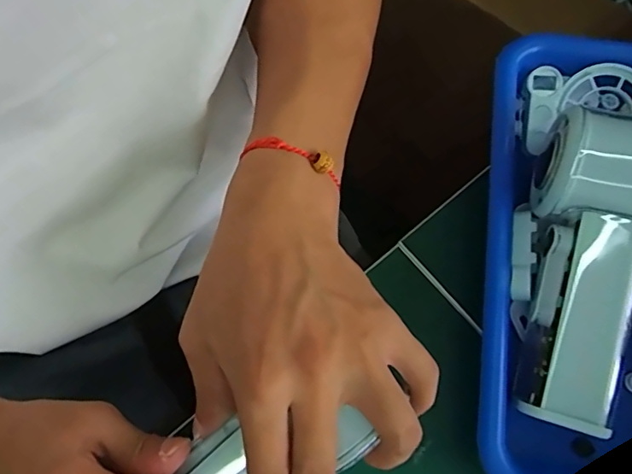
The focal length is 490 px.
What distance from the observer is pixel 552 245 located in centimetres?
25.1

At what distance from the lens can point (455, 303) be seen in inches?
10.83

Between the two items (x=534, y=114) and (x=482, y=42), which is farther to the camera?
(x=482, y=42)

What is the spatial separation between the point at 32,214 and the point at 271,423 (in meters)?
0.16

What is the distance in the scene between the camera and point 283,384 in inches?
7.03

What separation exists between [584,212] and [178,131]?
20.3cm

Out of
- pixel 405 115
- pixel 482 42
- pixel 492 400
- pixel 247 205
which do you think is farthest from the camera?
pixel 405 115

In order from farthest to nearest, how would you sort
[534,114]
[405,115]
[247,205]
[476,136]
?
[405,115] → [476,136] → [534,114] → [247,205]

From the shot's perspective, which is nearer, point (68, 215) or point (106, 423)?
point (106, 423)

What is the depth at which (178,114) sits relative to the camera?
0.25 metres

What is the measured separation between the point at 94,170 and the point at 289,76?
10.9 cm

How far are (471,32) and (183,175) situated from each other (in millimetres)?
434

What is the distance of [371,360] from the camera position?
194 mm

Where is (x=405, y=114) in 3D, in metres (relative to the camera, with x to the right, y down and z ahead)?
(0.126, -0.176, 0.715)

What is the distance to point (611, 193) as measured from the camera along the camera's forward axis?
0.24m

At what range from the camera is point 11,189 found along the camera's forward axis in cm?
22.7

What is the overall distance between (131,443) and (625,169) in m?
0.26

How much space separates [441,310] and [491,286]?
0.03 meters

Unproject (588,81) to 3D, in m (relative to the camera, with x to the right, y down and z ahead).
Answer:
(0.155, -0.089, 0.295)

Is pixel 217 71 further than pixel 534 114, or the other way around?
pixel 534 114

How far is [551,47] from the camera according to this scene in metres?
0.29

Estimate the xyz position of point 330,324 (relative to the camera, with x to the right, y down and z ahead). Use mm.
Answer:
(5, 33, 190)

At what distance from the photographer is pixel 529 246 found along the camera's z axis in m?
0.26
